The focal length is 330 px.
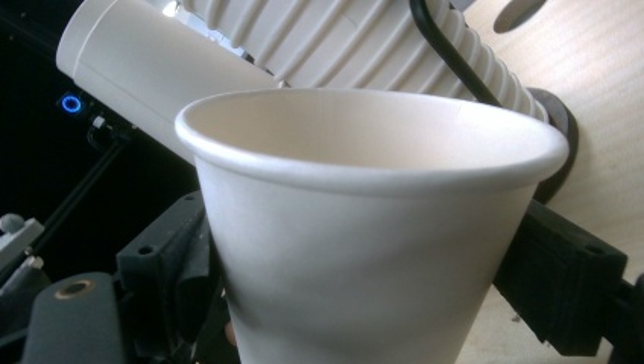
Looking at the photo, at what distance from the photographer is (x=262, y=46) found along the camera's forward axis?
15.3cm

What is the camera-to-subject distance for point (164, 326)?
6.3 centimetres

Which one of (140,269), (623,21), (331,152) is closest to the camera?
(140,269)

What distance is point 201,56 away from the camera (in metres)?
0.188

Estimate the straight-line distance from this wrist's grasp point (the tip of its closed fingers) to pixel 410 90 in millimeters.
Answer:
69

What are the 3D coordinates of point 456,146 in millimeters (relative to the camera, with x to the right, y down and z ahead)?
(37, -10, 90)

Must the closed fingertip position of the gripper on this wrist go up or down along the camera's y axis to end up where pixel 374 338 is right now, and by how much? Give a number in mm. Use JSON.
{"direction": "down", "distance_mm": 23}

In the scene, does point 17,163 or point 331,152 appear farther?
point 17,163

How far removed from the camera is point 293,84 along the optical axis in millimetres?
167

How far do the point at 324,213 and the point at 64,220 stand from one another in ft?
4.645

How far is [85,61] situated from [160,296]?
16.9cm

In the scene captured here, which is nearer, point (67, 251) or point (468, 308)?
point (468, 308)

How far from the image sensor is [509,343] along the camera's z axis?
0.157 meters

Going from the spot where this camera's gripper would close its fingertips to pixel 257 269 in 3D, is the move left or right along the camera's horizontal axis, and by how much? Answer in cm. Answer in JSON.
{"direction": "left", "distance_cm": 2.1}

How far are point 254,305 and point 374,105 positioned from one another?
69mm

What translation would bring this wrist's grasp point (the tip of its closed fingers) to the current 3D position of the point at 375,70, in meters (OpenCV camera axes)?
(0.015, -0.056, 0.034)

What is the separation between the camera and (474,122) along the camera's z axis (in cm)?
8.7

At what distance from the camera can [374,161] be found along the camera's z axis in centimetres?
10.7

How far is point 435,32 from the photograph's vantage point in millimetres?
134

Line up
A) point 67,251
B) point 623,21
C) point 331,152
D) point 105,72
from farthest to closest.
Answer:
point 67,251 → point 623,21 → point 105,72 → point 331,152

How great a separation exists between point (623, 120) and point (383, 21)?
0.135 m

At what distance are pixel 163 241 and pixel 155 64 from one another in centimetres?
14.7

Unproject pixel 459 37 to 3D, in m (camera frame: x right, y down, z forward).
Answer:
(0.063, -0.066, 0.149)

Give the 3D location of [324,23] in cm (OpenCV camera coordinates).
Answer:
(0.1, -6.6, 13.7)

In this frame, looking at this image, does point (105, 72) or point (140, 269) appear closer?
point (140, 269)

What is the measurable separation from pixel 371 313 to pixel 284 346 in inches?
0.88

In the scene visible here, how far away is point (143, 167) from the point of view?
1348 millimetres
